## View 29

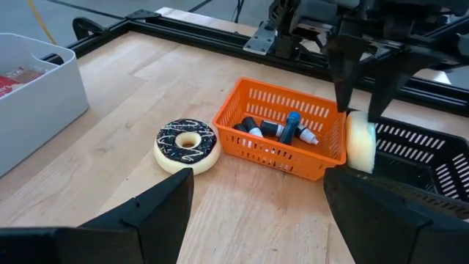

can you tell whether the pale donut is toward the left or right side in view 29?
right
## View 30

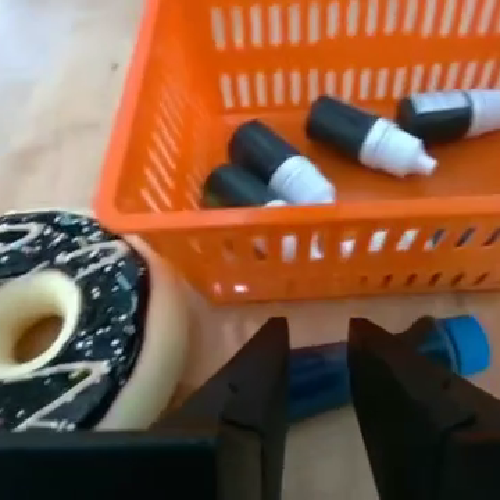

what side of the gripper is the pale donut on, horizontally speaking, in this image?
left
